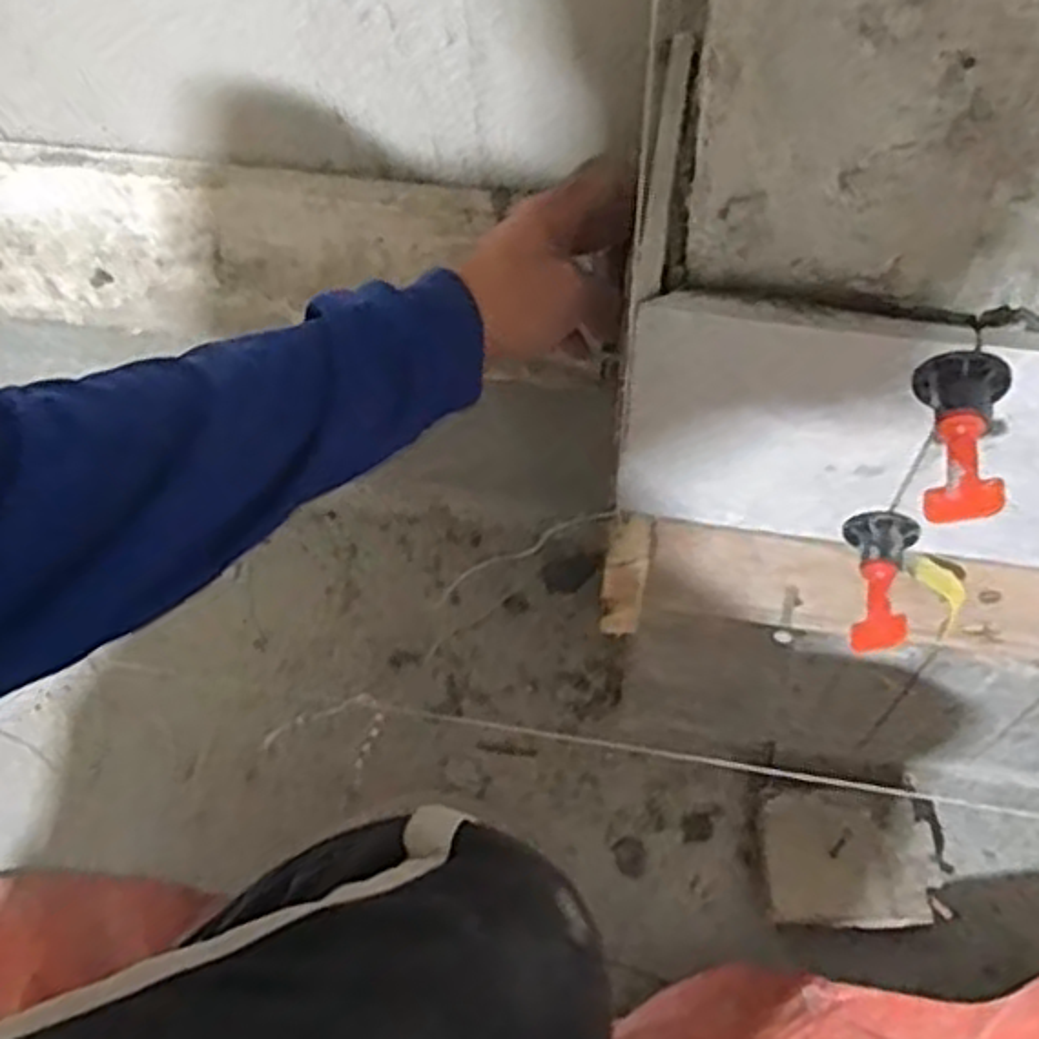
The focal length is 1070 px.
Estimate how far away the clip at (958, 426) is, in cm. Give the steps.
Edge pixels: (959, 350), (973, 520)
Actual size ≈ 6.0 cm
Size in the image = √((973 - 959)² + (520 - 350)²) = 171 px
Distance from the camera = focal length × actual size / size in the image = 1070 × 6.0 / 171 = 37.5 cm
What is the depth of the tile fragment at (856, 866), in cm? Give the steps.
Edge pixels: (761, 855), (929, 855)
Actual size ≈ 12.1 cm
Size in the image = 929 - 761 = 168 px
Distance from the camera = focal length × actual size / size in the image = 1070 × 12.1 / 168 = 77.1 cm
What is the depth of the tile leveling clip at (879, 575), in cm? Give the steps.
Edge pixels: (878, 511), (886, 650)
Actual size ≈ 6.2 cm
Size in the image = √((886 - 878)² + (650 - 511)²) = 139 px
Distance from the camera = focal length × actual size / size in the image = 1070 × 6.2 / 139 = 47.7 cm
